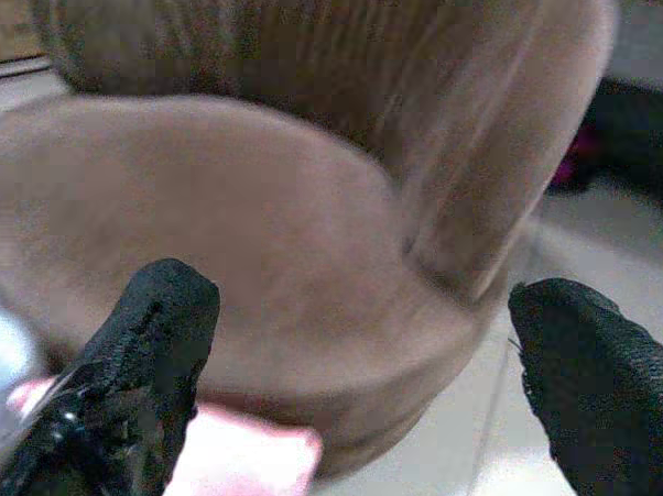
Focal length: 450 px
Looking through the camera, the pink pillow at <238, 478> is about 374 mm away.
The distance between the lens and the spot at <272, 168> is 599 mm.
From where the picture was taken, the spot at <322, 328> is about 434 mm away.
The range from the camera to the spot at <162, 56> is 757 mm.
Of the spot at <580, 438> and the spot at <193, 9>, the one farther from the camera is the spot at <193, 9>.
